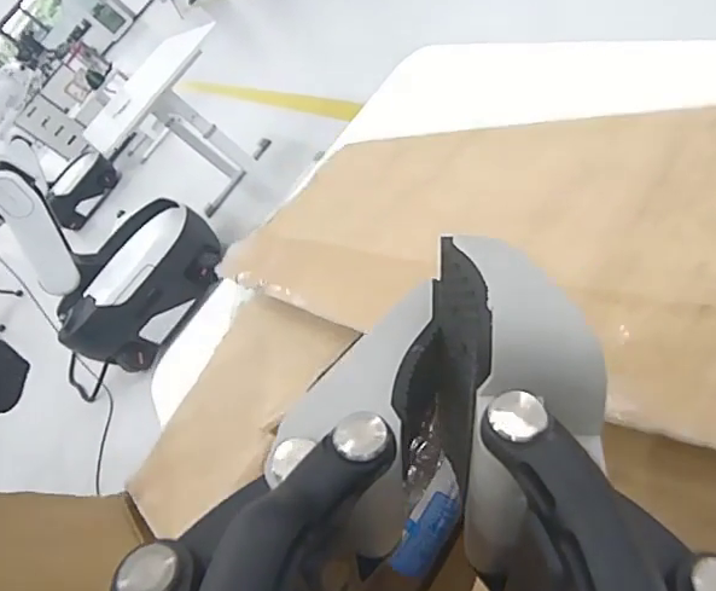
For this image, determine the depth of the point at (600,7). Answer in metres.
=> 1.555 m.
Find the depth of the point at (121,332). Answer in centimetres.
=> 221.2 cm.
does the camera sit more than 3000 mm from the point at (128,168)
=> Yes.
